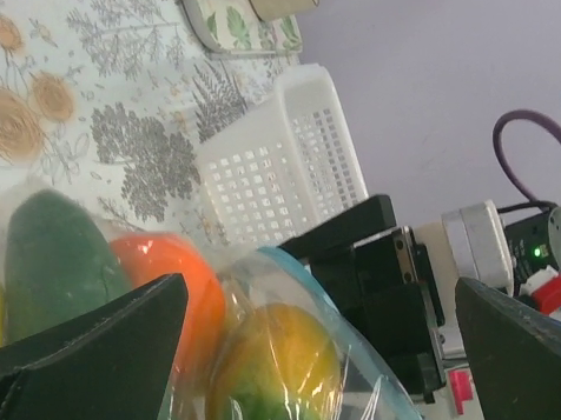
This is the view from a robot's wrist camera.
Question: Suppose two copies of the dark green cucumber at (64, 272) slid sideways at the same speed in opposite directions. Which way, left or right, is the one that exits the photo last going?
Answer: right

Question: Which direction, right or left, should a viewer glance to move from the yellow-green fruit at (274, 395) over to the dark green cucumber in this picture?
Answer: left

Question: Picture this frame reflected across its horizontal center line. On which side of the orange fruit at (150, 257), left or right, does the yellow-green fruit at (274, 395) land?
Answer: right

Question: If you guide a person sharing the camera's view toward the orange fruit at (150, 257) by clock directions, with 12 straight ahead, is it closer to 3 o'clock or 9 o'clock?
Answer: 9 o'clock

